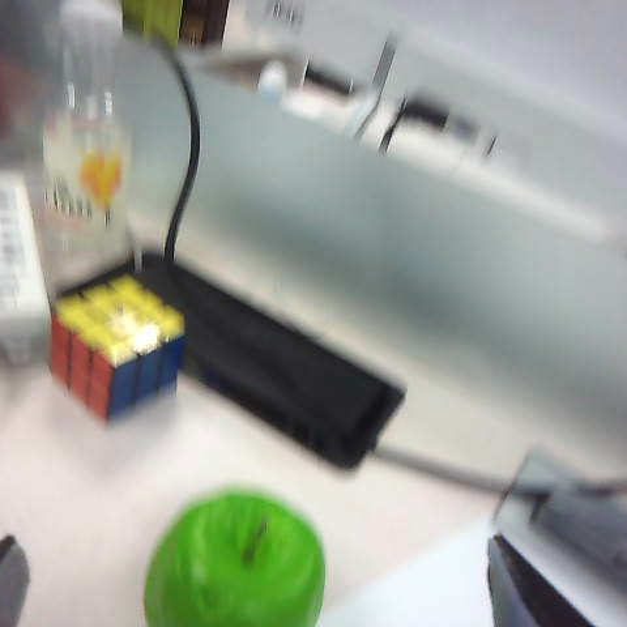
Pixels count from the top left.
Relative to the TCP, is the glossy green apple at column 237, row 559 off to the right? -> No
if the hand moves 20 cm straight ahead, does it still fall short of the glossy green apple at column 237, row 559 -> No
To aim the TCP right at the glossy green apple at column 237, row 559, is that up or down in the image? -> Down
